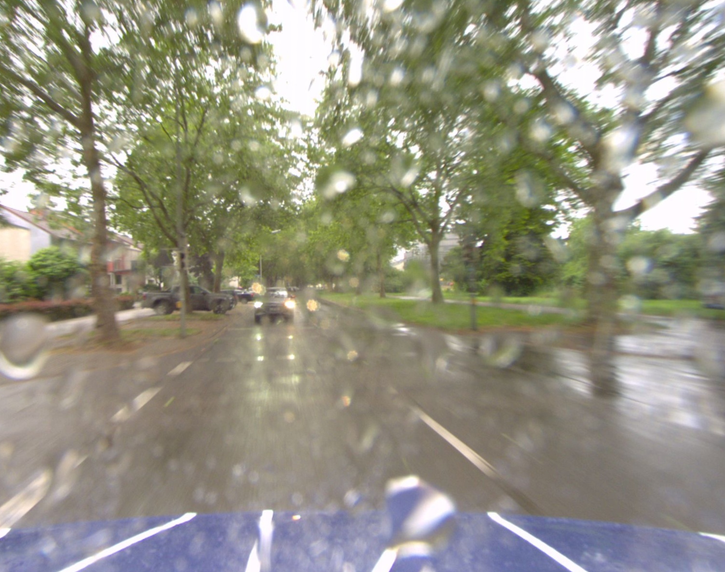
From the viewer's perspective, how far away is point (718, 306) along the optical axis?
16922mm

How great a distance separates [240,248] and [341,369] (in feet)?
106

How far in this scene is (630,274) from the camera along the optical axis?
35.3m

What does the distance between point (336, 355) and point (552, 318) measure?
1064 centimetres

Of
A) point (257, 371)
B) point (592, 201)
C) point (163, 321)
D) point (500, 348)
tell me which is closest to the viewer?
point (257, 371)

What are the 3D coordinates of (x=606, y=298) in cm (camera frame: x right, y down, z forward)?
(668, 37, 1450)

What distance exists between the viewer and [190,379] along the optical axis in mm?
7810

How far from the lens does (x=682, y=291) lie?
32.7 metres

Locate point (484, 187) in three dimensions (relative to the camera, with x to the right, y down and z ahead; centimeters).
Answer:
(590, -512, 2500)

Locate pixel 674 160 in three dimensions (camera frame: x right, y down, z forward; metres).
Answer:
(10.90, -4.55, 18.99)

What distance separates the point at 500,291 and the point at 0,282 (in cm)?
4711

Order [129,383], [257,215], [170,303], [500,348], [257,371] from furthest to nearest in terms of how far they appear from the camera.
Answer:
[257,215], [170,303], [500,348], [257,371], [129,383]

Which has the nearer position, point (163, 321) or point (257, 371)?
point (257, 371)

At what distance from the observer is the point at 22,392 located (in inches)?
267

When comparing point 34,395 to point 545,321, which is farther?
point 545,321

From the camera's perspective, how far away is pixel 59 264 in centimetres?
2399

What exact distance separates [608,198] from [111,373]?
13.8 meters

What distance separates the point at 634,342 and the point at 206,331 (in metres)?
13.1

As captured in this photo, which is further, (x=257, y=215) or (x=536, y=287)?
(x=536, y=287)

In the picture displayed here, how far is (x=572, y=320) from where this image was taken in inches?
704

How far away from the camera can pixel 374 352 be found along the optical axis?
11768 mm

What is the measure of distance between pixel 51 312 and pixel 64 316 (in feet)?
4.61

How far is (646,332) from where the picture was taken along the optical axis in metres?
14.2
